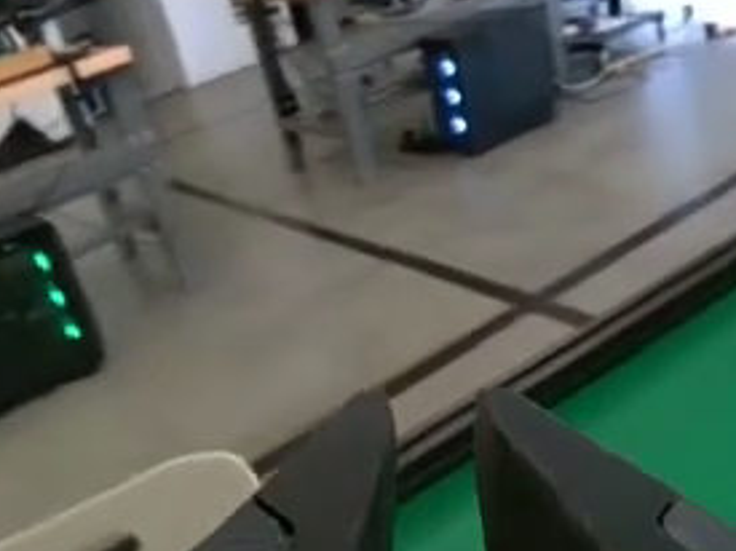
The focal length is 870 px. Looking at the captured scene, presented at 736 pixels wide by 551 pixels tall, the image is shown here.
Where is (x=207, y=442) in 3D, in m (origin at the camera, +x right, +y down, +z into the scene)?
(-0.383, 0.398, 2.053)

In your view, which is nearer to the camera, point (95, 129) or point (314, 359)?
point (314, 359)

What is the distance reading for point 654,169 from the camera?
2.878 meters

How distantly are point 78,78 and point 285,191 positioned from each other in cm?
135.3

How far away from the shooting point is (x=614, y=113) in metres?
3.518

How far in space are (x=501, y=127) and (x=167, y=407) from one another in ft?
6.144

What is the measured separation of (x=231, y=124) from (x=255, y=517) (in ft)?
16.343

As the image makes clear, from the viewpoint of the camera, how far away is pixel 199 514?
0.289 metres

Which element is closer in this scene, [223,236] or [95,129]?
[95,129]

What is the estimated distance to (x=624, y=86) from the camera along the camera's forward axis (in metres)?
3.775

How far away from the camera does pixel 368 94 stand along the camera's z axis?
3904 mm

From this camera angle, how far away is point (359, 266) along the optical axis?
2781 millimetres

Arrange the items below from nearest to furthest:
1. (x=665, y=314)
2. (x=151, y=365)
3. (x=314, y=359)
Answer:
1. (x=665, y=314)
2. (x=314, y=359)
3. (x=151, y=365)

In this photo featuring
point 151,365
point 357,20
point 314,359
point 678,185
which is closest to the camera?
point 314,359

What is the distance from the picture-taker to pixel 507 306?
2277 millimetres

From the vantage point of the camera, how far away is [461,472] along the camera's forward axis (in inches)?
15.24

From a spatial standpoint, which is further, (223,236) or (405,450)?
(223,236)

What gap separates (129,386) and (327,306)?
610 mm

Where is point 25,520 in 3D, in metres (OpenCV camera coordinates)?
(-0.785, 0.561, 1.958)

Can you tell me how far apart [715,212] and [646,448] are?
2284mm

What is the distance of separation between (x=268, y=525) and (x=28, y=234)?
248.8 cm

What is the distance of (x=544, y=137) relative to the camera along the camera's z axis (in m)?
3.459

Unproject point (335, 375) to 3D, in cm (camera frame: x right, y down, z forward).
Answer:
(-8.3, 25.3, 218.4)
